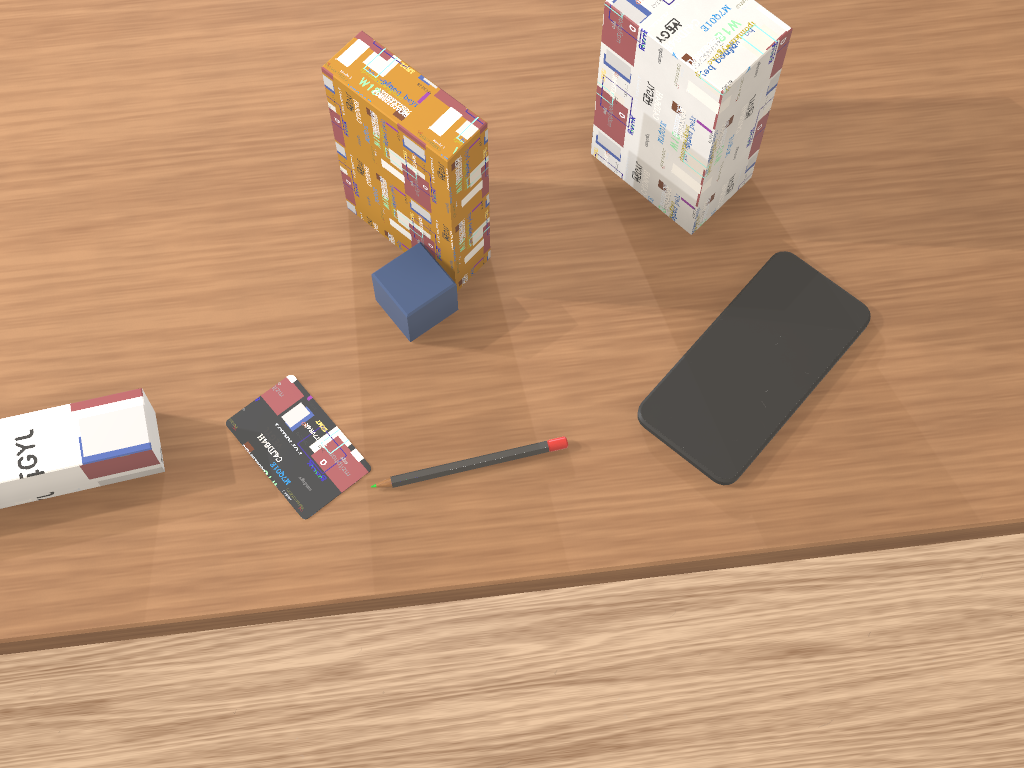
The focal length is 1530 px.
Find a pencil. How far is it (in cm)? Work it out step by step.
Location: (474, 463)
Edge pixels: (371, 487), (567, 441)
Size in pixels = sqrt((567 - 371)^2 + (487 - 441)^2) = 201 px
Physical size: about 12.6 cm
Depth = focal length * physical size / size in pixels = 1530 * 12.6 / 201 = 95.9 cm
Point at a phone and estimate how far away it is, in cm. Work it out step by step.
Location: (753, 367)
Edge pixels: (708, 327), (799, 404)
Size in pixels = sqrt((799 - 708)^2 + (404 - 327)^2) = 119 px
Physical size: about 7.7 cm
Depth = focal length * physical size / size in pixels = 1530 * 7.7 / 119 = 99.0 cm
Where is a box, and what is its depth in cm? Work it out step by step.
Location: (686, 98)
Edge pixels: (595, 105), (766, 121)
Size in pixels = sqrt((766 - 595)^2 + (121 - 105)^2) = 172 px
Physical size: about 11.1 cm
Depth = focal length * physical size / size in pixels = 1530 * 11.1 / 172 = 98.7 cm
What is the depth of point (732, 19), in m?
0.90
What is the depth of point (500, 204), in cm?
104.4
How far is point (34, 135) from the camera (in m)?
1.06
